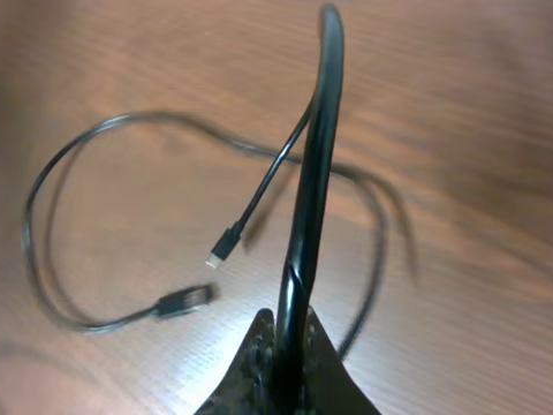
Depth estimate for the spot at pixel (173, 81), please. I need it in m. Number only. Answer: 0.293
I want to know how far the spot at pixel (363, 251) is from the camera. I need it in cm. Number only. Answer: 23.0
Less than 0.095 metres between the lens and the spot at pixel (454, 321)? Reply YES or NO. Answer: NO
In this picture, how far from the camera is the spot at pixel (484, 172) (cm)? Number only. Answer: 21.7
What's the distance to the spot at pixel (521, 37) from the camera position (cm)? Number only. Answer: 22.2
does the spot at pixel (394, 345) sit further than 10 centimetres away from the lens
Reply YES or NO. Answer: YES
